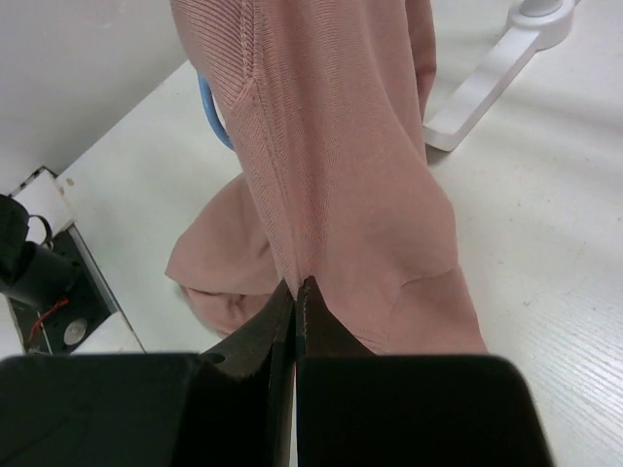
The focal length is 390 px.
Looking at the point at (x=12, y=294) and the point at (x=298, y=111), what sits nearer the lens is the point at (x=298, y=111).
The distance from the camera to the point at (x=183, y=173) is 50.1 cm.
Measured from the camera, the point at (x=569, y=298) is 25.4 cm away.
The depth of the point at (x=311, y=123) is 13.0 cm.
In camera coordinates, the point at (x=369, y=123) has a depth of 15.3 cm.
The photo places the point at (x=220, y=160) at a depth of 48.5 cm.
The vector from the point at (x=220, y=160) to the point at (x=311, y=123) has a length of 37.9 cm.
